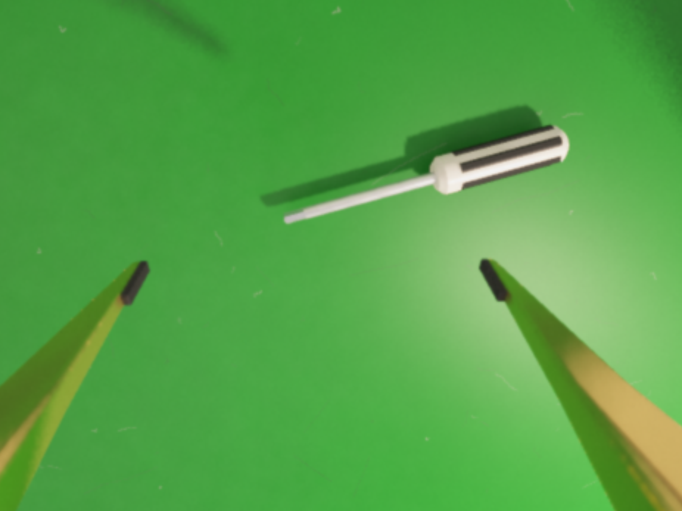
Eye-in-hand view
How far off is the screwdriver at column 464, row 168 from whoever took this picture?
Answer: The screwdriver at column 464, row 168 sits about 19.6cm away.
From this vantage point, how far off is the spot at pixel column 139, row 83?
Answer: 17.8cm from the camera.
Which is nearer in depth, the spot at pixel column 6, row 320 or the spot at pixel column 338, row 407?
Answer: Pretty sure it's the spot at pixel column 6, row 320.
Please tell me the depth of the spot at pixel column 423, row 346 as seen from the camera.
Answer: Roughly 25.8cm from the viewpoint.
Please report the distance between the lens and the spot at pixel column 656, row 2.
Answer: Somewhere near 19.9cm.
